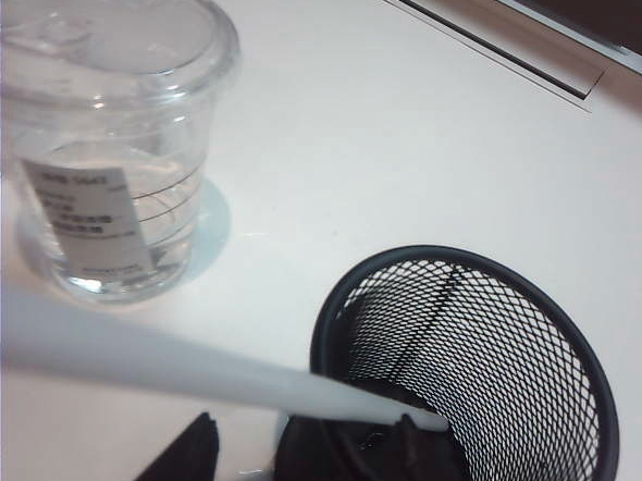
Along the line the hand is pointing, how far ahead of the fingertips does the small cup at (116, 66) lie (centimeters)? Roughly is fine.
It's 10 cm.
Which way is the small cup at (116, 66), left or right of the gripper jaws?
I'd say left.
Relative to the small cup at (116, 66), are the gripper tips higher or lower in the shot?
The gripper tips are lower in the shot.
